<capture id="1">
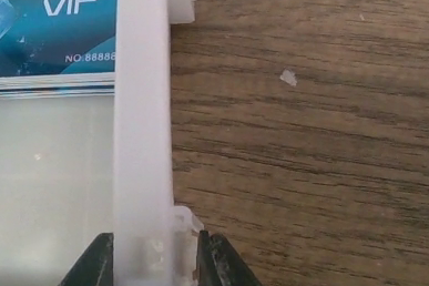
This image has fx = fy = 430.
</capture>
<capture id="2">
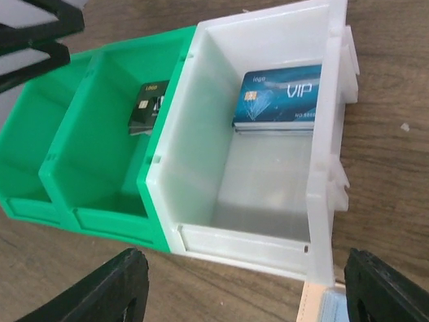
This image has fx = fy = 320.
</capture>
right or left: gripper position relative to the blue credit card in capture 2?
left
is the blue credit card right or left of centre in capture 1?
left
